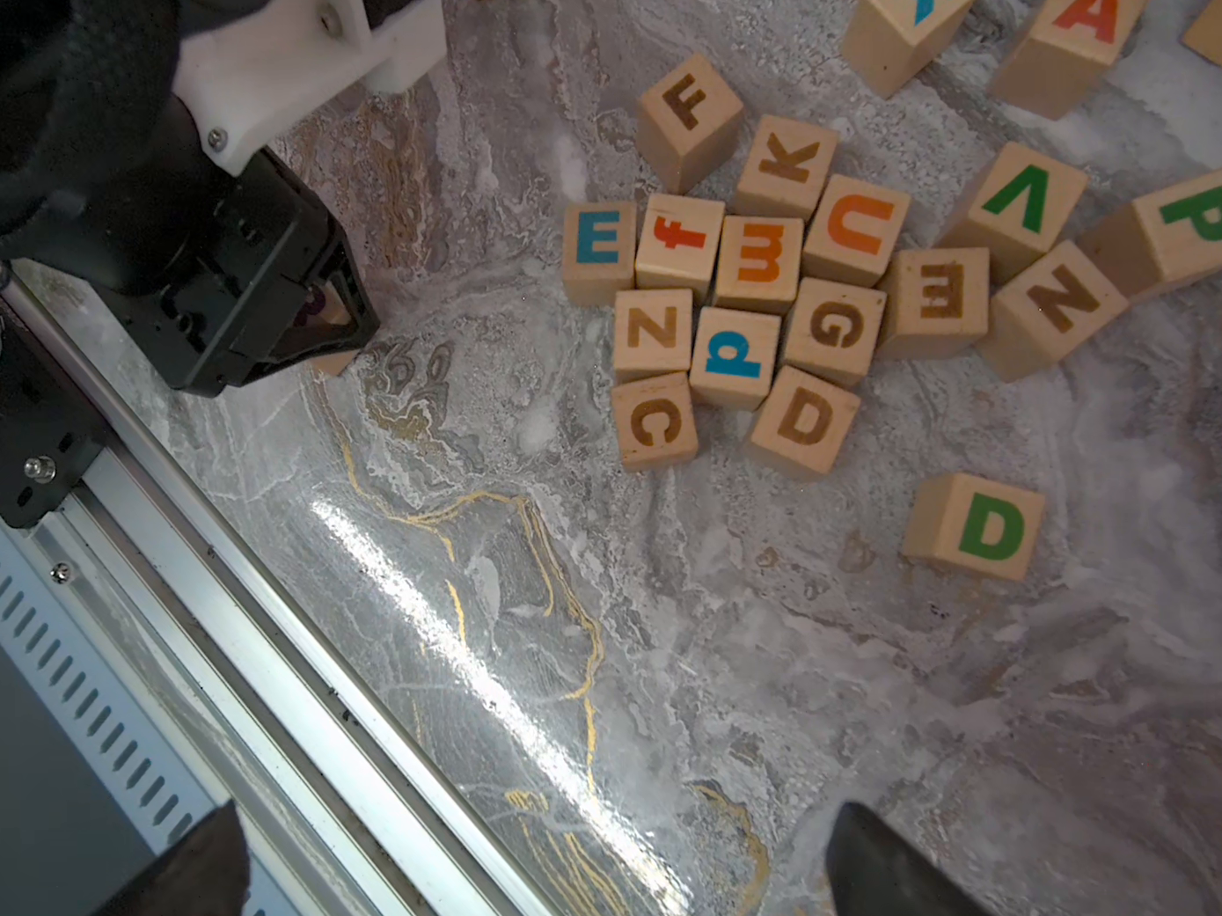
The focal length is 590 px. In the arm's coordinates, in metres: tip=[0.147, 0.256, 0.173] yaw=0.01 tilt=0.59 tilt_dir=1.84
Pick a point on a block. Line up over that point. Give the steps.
Block: pixel (689, 107)
Spot straight below the gripper: (594, 671)
Gap right in the image ≈ 0.040 m
Gap up in the image ≈ 0.209 m
Image right, in the arm's axes = (cos(yaw), sin(yaw)) = (cos(0.01), sin(0.01)) = (1.000, 0.010)
Image up, in the arm's axes = (-sin(yaw), cos(yaw)) = (-0.010, 1.000)
Move = gap right × image right + gap up × image up = 0.040 × (1.000, 0.010) + 0.209 × (-0.010, 1.000) = (0.038, 0.209) m
Target = tip + move = (0.147, 0.256) + (0.038, 0.209) = (0.185, 0.465) m
Distance to move = √(0.038² + 0.209²) = 0.212 m
Already lined up (within 0.02 m)? 0.212 ≥ 0.02, so no
